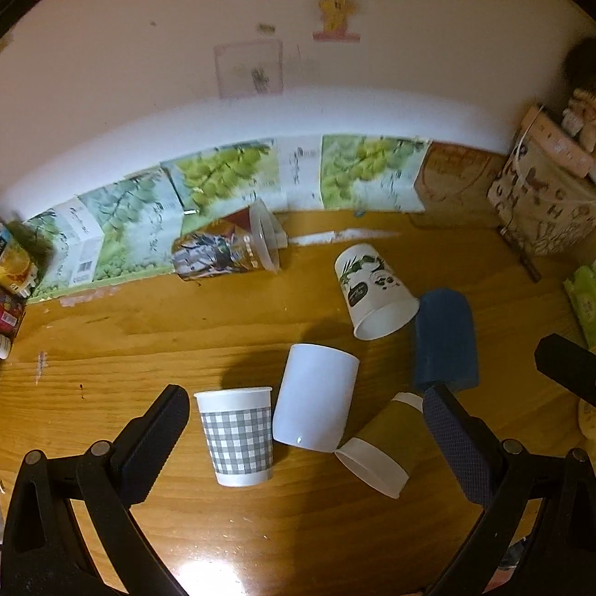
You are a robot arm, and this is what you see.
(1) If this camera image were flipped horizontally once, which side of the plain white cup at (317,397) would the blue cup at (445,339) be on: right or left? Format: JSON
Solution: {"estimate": "left"}
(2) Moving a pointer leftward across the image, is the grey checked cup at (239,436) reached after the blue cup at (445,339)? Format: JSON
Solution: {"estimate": "yes"}
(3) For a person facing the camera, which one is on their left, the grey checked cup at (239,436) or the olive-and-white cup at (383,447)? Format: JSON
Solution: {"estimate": "the olive-and-white cup"}
